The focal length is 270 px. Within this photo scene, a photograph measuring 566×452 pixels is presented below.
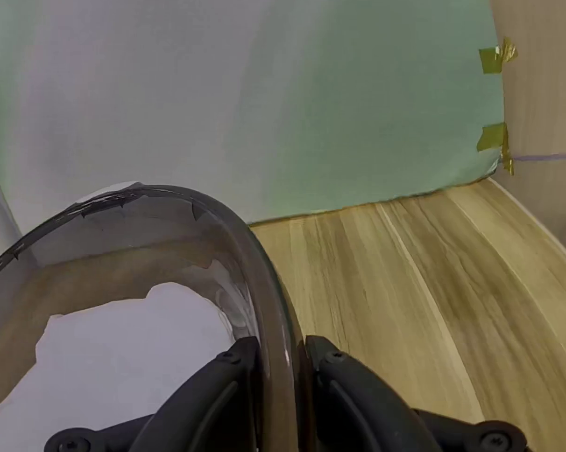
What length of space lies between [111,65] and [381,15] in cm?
44.3

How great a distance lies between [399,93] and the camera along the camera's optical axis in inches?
14.73

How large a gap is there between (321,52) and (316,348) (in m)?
0.401

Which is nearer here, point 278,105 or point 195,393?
point 195,393

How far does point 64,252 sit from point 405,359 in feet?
1.225

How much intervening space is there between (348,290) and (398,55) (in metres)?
0.371

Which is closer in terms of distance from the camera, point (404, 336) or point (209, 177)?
point (404, 336)

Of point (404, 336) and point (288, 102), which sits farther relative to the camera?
point (288, 102)

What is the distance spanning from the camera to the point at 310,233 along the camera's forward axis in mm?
433

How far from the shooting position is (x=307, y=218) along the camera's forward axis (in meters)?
0.469

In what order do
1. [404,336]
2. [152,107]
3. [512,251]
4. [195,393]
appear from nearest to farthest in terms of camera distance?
1. [195,393]
2. [404,336]
3. [512,251]
4. [152,107]

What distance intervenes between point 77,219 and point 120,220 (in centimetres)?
5.6

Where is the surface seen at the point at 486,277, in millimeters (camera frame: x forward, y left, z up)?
(285, -274, -70)

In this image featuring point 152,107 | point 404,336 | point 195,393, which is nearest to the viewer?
point 195,393

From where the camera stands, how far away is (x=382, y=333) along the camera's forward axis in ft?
0.876

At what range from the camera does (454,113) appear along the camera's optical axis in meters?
0.386

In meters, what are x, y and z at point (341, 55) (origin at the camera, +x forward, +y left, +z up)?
(0.346, -0.089, 0.260)

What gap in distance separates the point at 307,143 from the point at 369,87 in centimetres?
13.7

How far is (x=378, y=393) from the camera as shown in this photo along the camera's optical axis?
6.3 centimetres

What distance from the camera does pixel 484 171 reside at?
0.444 meters

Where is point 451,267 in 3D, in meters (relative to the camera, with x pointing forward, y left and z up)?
(0.316, -0.231, -0.057)

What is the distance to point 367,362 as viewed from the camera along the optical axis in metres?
0.244

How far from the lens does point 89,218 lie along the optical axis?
0.207m
